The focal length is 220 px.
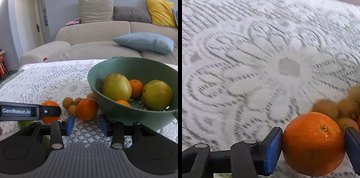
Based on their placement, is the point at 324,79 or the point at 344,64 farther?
the point at 344,64

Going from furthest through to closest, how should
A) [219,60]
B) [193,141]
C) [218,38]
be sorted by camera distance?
[218,38], [219,60], [193,141]

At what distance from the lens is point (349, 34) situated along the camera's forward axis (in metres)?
0.369

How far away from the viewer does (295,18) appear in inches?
14.53

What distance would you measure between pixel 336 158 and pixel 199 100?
0.446 ft

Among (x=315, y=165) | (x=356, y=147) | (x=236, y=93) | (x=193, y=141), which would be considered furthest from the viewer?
(x=236, y=93)

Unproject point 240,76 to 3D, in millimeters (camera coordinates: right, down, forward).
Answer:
(-34, -14, 243)

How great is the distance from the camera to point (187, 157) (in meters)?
0.091

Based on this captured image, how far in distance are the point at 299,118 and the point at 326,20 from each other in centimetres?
29.1

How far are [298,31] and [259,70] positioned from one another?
12.1 centimetres

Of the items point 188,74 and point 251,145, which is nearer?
point 251,145

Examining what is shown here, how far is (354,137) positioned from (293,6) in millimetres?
339

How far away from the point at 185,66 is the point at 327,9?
0.317 metres

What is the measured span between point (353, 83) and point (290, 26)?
141 mm

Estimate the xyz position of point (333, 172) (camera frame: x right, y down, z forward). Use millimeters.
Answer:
(51, 72, 176)

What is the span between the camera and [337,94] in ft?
0.819

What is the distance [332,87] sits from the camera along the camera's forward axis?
0.842 feet

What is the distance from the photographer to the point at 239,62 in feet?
0.849

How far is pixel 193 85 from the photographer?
221 mm

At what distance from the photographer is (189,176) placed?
7.3cm

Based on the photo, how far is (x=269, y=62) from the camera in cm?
26.8

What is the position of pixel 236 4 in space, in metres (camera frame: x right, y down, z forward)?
(-0.064, -0.144, 0.370)

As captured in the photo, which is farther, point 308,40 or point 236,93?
point 308,40
